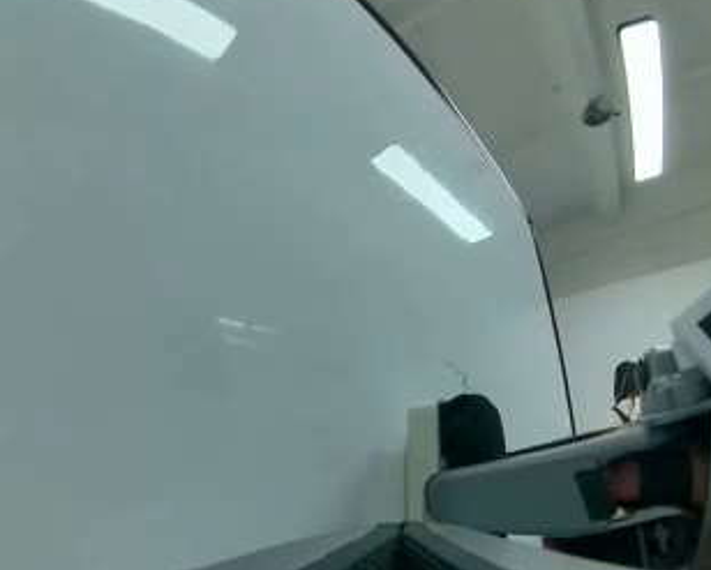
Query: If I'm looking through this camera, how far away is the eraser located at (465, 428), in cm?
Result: 15 centimeters
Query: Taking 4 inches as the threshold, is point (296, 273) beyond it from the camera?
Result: yep
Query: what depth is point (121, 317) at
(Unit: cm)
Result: 10 centimeters
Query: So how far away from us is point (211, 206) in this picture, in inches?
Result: 6 inches
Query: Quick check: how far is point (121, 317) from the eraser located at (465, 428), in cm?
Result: 14 centimeters
